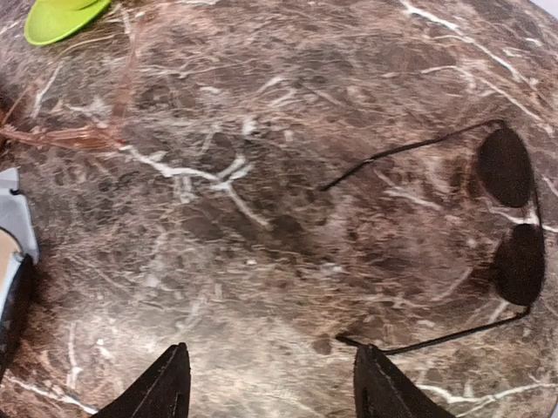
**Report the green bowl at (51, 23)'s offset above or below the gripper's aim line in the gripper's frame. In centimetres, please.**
The gripper's vertical error to the green bowl at (51, 23), expressed in its own frame, is 18.5 cm up.

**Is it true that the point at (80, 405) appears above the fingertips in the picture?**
No.

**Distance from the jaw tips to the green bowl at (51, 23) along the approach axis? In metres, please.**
Along the gripper's pointing direction, the green bowl at (51, 23) lies ahead of the fingertips by 0.255 m.

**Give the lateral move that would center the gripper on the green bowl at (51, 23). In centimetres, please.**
The lateral offset of the green bowl at (51, 23) from the gripper fingertips is 26.8 cm to the left.

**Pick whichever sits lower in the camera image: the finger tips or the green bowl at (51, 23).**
In the camera image, the finger tips appear lower than the green bowl at (51, 23).

